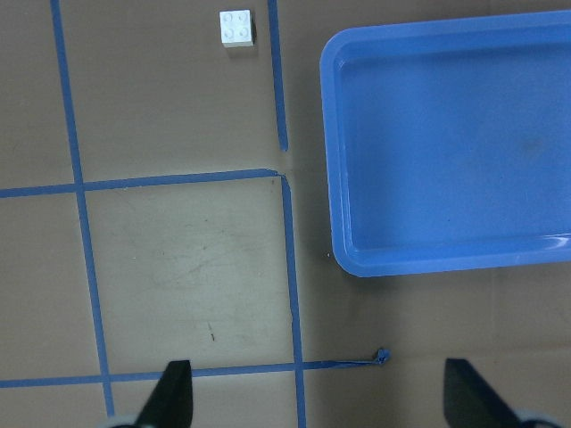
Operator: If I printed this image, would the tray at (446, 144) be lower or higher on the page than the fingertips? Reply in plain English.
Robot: In the image, the tray at (446, 144) appears higher than the fingertips.
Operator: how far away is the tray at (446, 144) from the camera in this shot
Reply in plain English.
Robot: 472 millimeters or so.
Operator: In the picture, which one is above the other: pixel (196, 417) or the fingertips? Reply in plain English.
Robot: In the picture, the fingertips are above pixel (196, 417).
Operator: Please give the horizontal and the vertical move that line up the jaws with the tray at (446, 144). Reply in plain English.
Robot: I'd say 169 millimeters right and 106 millimeters up.
